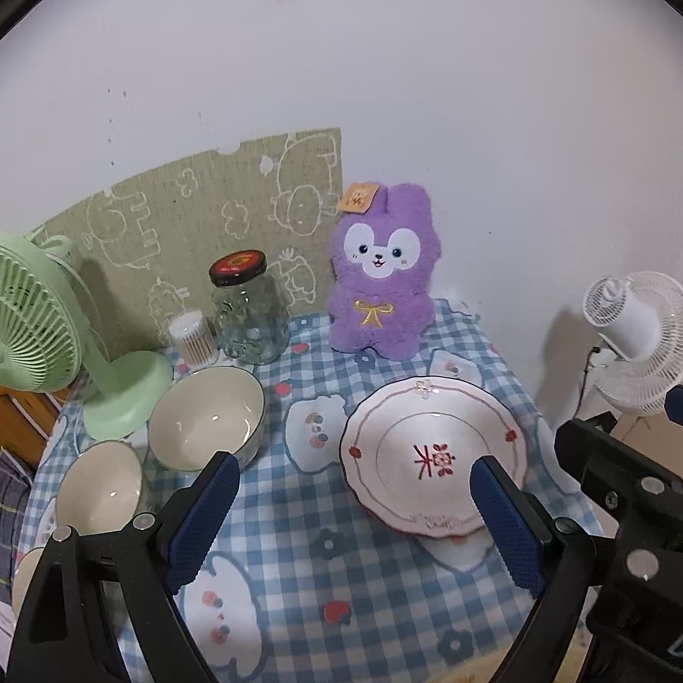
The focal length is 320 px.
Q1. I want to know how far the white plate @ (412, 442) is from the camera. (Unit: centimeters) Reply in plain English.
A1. The camera is 31.7 centimetres from the white plate @ (412, 442).

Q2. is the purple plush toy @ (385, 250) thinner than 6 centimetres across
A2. no

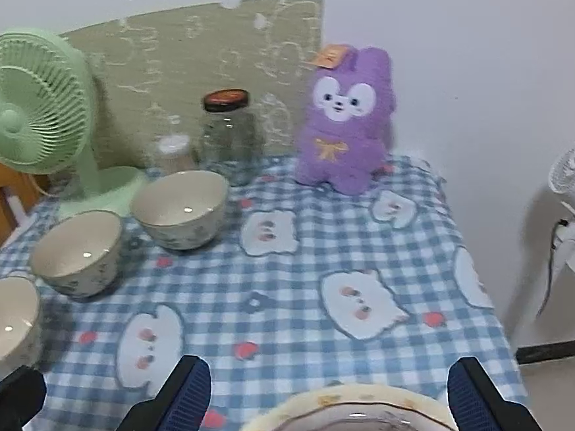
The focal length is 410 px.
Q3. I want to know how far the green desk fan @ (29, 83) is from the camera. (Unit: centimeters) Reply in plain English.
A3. The camera is 34.9 centimetres from the green desk fan @ (29, 83).

